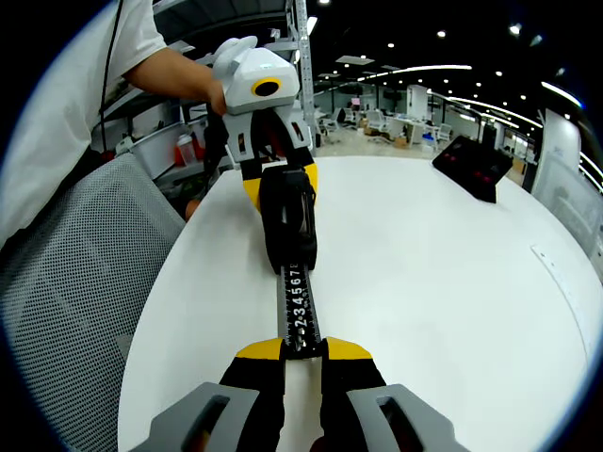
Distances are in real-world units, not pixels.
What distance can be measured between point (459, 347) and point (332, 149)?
3744mm

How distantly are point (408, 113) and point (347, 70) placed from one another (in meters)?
2.14

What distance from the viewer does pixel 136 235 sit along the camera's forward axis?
0.643 feet

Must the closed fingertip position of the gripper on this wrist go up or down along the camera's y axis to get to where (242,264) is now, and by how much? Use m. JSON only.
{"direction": "up", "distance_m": 0.036}

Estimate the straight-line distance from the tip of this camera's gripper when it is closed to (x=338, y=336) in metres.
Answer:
0.03

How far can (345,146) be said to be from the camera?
3.53 metres

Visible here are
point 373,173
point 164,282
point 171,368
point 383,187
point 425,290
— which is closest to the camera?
point 171,368

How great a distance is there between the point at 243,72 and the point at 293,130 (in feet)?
0.31

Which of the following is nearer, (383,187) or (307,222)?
(307,222)

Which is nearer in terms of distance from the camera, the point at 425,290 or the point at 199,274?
the point at 425,290

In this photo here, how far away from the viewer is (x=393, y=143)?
12.290 ft

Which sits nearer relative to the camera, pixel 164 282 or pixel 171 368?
pixel 171 368

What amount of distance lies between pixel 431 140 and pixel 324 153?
294.8cm

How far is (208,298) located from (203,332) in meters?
0.04

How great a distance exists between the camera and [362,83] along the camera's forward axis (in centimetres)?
425.9

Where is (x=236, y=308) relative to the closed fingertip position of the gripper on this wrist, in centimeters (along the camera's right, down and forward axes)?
(-6.1, -0.3, 3.1)

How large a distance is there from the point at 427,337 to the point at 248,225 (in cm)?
23.9

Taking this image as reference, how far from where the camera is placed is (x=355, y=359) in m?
0.08

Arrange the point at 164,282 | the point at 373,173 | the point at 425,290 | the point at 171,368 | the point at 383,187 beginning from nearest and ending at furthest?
1. the point at 171,368
2. the point at 425,290
3. the point at 164,282
4. the point at 383,187
5. the point at 373,173

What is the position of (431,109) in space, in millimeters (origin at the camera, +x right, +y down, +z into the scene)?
(3594, -3650, 3848)

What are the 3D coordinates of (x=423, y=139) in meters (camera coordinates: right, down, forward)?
(2.908, -2.428, 3.778)

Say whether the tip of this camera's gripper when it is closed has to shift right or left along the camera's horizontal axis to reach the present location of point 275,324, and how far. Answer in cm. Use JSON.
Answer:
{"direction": "left", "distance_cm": 2.6}

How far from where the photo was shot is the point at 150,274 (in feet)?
0.66

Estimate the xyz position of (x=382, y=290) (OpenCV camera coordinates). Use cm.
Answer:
(7.0, 4.5, 16.3)

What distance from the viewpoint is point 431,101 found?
3730 millimetres

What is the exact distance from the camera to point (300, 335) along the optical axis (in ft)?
0.38

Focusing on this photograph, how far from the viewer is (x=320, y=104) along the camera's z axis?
466.6 centimetres
